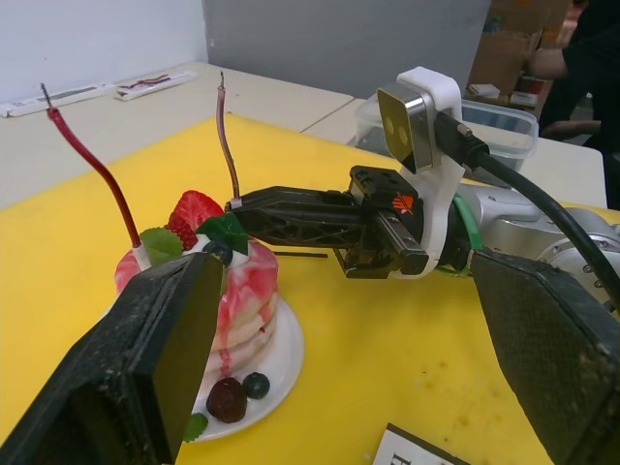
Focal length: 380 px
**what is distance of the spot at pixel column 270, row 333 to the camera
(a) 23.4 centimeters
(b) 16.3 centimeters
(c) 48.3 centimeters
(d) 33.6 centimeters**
a

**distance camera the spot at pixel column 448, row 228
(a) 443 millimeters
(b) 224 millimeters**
b

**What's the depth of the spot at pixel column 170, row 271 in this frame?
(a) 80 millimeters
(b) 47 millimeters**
a

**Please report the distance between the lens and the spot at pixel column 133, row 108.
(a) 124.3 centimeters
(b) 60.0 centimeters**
b

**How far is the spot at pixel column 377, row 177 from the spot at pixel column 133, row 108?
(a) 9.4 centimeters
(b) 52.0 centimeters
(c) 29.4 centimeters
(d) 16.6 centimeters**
b

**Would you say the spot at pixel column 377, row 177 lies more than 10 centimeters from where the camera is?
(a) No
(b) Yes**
b

